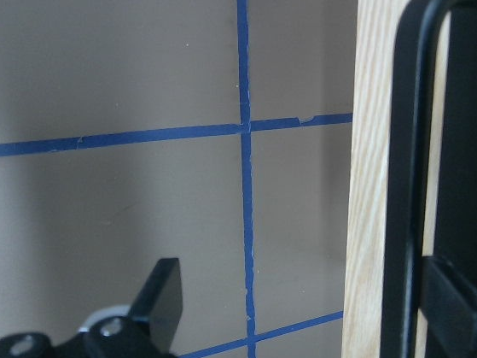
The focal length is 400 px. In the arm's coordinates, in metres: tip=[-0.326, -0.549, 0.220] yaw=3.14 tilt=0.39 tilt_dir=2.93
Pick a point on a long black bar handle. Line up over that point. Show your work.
Long black bar handle: pixel (422, 17)
Where the gripper would land: (197, 150)
Offset right in the picture ≈ 0.028 m
Offset up in the picture ≈ 0.091 m
Picture right, in the arm's axes = (cos(yaw), sin(yaw)) = (cos(3.14), sin(3.14)) = (-1.000, 0.002)
Picture up, in the arm's axes = (-sin(yaw), cos(yaw)) = (-0.002, -1.000)
Move = offset right * picture right + offset up * picture up = 0.028 * (-1.000, 0.002) + 0.091 * (-0.002, -1.000) = (-0.028, -0.091) m
Goal = tip + move = (-0.326, -0.549) + (-0.028, -0.091) = (-0.354, -0.640) m
Length of the move = sqrt((-0.028)^2 + (-0.091)^2) = 0.095 m
Lined up already (within 0.02 m)? 0.095 >= 0.02, so no
